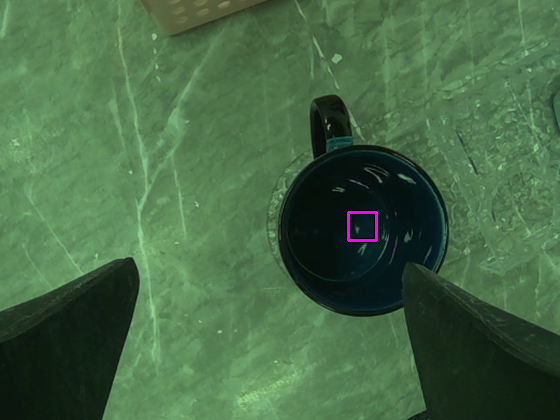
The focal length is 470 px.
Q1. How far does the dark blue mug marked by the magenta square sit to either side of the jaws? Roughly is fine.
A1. 6 cm to the right.

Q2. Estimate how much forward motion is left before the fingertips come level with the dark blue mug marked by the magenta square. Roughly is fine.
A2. 12 cm.

